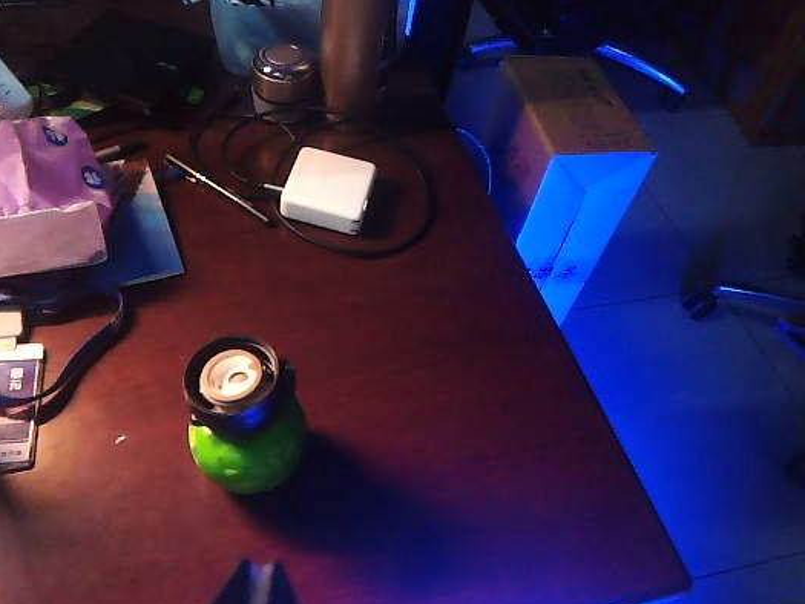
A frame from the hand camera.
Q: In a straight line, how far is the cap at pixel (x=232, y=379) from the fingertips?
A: about 0.347 m
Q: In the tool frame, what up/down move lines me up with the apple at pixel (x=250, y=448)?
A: 0.230 m down
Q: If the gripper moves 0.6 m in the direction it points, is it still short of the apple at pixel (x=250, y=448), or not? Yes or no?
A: no
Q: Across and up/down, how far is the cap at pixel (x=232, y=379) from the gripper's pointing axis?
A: 0.054 m left / 0.180 m down
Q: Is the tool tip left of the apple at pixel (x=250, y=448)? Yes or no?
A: no
